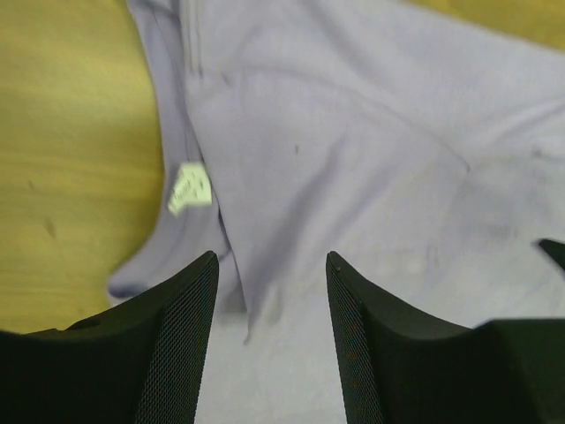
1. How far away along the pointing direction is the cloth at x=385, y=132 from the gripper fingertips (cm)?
13.3 centimetres forward.
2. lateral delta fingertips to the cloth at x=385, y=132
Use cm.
About 8.2 centimetres to the right.
